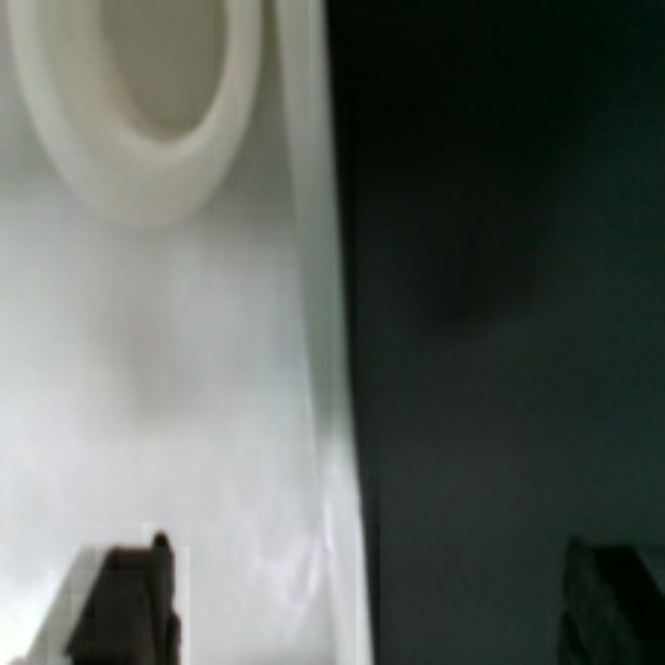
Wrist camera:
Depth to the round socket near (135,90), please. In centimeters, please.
The distance between the lens and the round socket near (135,90) is 9 cm.
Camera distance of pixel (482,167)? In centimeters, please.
Pixel (482,167) is at a depth of 10 cm.
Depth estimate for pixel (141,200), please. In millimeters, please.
Looking through the camera, pixel (141,200) is about 91 mm away.
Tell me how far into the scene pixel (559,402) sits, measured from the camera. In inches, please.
The z-distance from the camera to pixel (559,402) is 5 in.
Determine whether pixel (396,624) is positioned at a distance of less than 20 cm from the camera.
yes
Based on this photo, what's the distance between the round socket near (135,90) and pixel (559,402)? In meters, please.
The vector from the round socket near (135,90) to pixel (559,402) has a length of 0.10 m.
